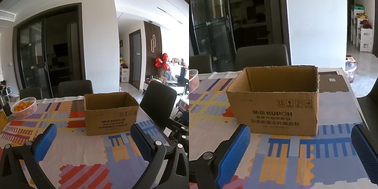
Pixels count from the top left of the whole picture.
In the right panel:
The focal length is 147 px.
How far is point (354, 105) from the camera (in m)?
0.499
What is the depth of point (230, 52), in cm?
171.2
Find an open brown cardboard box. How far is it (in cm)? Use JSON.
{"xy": [274, 100], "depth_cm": 33.3}
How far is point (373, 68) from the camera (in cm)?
256.9
